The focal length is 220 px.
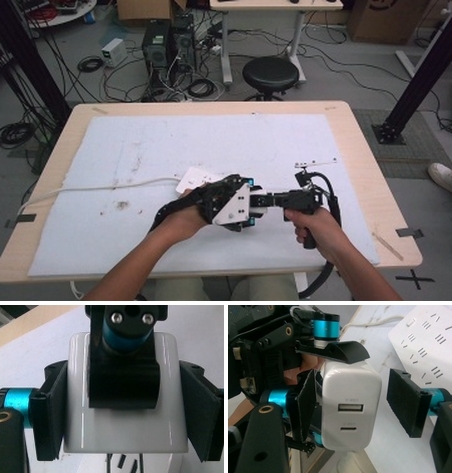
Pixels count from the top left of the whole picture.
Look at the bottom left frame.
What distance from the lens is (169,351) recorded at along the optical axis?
0.095m

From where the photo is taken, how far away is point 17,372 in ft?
1.375

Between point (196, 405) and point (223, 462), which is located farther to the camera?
point (223, 462)

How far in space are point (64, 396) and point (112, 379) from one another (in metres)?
0.024

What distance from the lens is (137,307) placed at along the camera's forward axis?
0.222 feet

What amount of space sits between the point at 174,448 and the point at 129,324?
0.053 m

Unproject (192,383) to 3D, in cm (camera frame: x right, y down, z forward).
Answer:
(3.1, -0.2, 8.5)

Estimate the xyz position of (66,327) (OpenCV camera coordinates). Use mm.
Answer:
(-86, -116, 402)

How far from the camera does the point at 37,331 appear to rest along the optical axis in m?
0.452

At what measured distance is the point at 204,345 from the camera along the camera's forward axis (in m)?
0.249

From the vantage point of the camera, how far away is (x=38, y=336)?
0.439 m

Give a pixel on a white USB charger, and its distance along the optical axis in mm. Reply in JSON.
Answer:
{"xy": [122, 425], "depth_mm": 89}

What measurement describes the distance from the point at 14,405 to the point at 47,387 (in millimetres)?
14

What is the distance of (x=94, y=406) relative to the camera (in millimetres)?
84

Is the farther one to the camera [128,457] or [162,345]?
[128,457]

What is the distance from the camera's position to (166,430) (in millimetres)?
90

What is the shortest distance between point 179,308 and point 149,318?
251mm

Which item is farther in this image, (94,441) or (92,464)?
(92,464)
